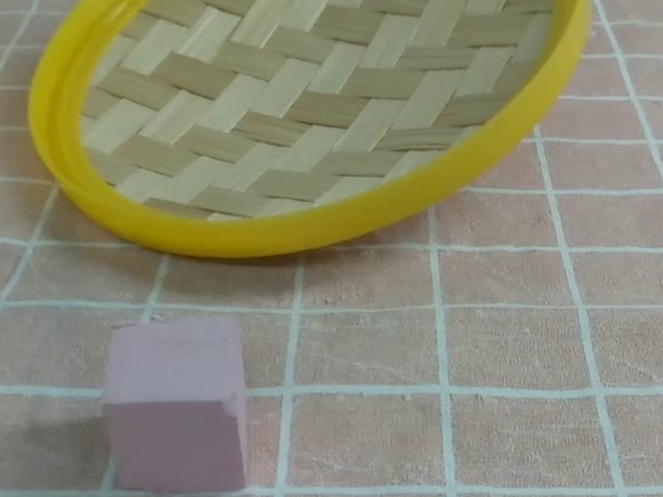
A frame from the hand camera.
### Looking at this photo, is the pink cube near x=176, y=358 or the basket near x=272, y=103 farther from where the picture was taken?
basket

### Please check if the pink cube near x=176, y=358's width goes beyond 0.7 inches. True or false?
true

